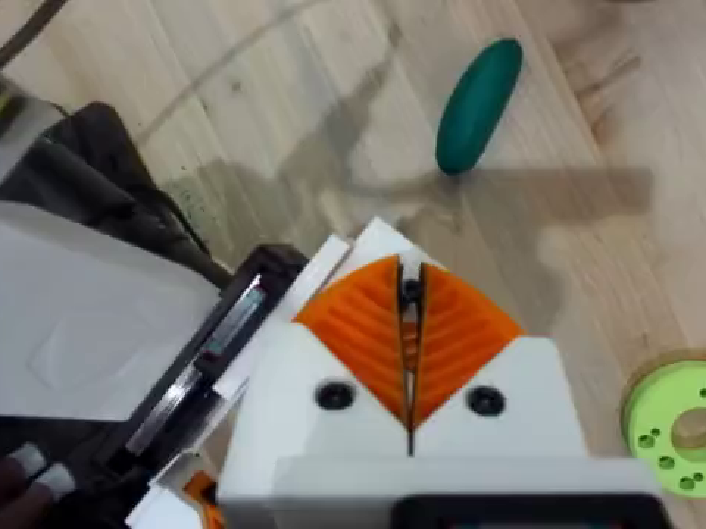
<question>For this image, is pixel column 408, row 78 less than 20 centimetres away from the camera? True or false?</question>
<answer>false</answer>
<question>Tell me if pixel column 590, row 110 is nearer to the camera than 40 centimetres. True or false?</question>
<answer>true</answer>
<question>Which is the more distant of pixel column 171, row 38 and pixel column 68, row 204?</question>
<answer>pixel column 171, row 38</answer>
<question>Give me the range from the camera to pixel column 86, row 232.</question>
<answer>17.1 centimetres</answer>
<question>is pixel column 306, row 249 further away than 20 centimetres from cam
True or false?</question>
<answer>true</answer>
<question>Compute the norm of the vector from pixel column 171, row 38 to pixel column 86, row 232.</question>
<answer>26.7 centimetres</answer>
